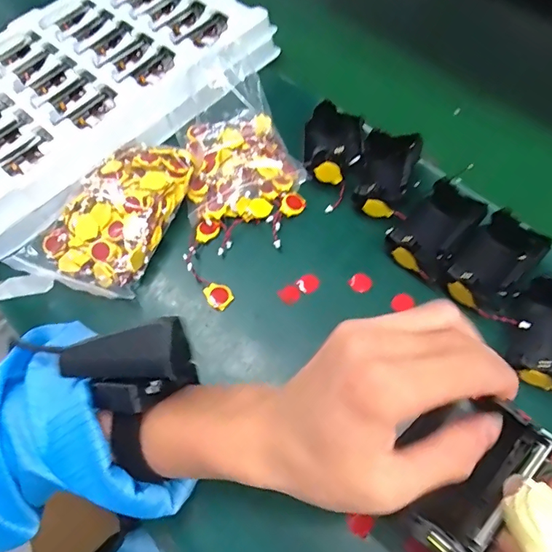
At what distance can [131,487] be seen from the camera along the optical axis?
0.250 meters

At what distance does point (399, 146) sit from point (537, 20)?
1073 mm

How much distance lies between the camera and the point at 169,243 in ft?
1.297

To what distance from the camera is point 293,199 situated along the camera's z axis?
1.310 feet

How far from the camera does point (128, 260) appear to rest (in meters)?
0.370

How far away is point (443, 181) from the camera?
35.5cm

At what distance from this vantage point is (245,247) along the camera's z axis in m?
0.386

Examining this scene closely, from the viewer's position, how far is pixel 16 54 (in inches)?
19.29

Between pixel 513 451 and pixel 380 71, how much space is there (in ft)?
4.185

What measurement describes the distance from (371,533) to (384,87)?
4.185ft

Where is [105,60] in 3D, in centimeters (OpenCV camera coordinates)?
(-18.0, -22.8, 47.4)

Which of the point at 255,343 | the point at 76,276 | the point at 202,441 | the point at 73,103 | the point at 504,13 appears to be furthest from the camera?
the point at 504,13

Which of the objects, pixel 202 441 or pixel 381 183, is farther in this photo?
pixel 381 183

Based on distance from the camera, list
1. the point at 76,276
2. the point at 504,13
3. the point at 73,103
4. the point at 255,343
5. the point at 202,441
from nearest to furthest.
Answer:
the point at 202,441 < the point at 255,343 < the point at 76,276 < the point at 73,103 < the point at 504,13

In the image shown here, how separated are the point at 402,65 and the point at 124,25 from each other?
984mm

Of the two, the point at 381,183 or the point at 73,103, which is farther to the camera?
the point at 73,103

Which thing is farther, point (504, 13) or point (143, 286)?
point (504, 13)

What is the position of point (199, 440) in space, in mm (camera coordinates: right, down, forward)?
(-40, 88, 239)

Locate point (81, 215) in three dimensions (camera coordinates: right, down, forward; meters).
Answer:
(-0.169, -0.053, 0.391)

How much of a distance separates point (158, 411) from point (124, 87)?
13.41 inches

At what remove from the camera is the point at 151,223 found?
0.383m

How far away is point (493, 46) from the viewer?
1.193 meters

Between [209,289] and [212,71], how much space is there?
0.725 feet
